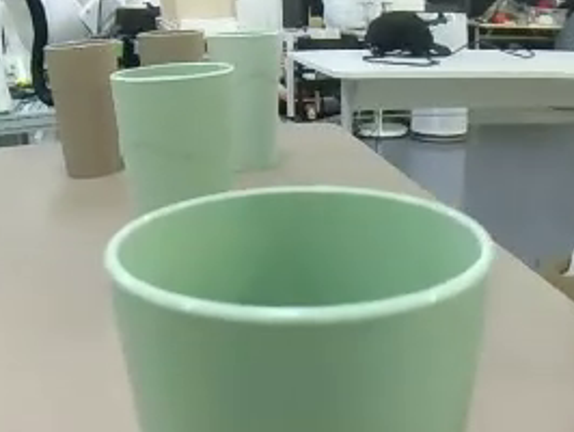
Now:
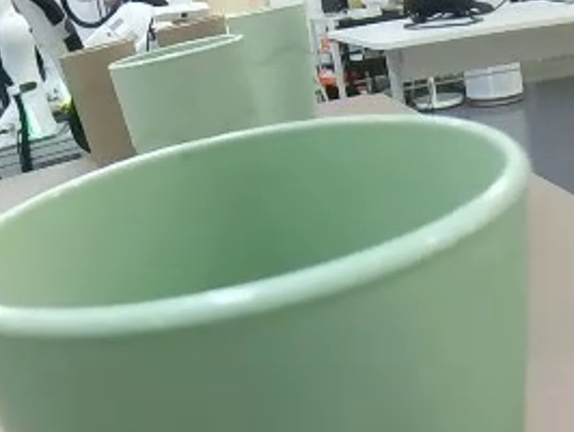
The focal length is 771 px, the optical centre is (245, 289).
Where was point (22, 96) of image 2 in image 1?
out of view
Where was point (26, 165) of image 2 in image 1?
out of view
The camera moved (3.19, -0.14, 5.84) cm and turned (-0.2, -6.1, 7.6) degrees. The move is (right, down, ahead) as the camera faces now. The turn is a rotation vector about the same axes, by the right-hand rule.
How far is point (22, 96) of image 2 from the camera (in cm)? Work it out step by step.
Match in image 1: out of view, so can't triangulate
Depth by eye ≈ 238.0 cm
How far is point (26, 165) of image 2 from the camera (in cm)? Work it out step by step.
Match in image 1: out of view, so can't triangulate
Depth by eye ≈ 236.6 cm
